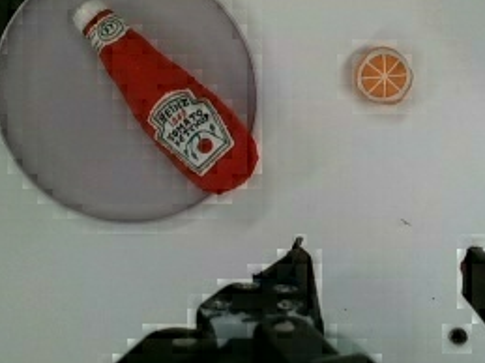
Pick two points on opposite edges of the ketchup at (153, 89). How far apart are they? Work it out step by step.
Physical size ≈ 21.3 cm
Opposite edges: (77, 13), (245, 181)
Apparent size = √((245 - 77)² + (181 - 13)²) = 238 px
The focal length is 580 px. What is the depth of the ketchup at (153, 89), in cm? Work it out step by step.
Distance = focal length · physical size / apparent size = 580 · 21.3 / 238 = 51.9 cm
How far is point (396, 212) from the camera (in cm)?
55.7
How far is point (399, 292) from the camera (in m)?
0.551
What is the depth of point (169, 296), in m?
0.546
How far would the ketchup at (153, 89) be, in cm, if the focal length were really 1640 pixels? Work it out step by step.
Distance = focal length · physical size / apparent size = 1640 · 21.3 / 238 = 146.8 cm
